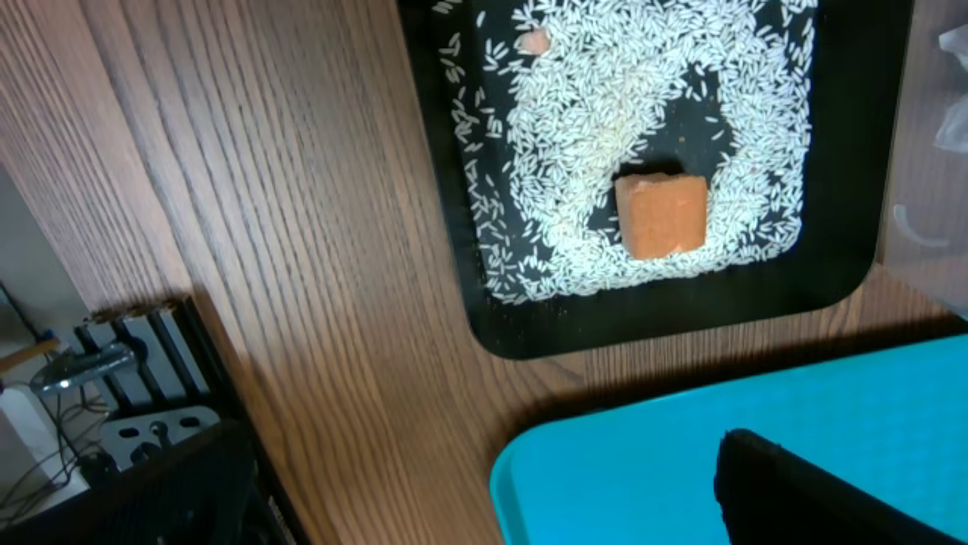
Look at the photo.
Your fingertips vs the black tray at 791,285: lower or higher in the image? Lower.
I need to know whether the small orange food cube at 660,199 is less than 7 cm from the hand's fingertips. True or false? False.
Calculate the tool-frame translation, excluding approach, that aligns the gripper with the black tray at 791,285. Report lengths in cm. right 16.5 / down 4.8
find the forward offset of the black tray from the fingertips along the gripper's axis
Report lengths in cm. 16.2
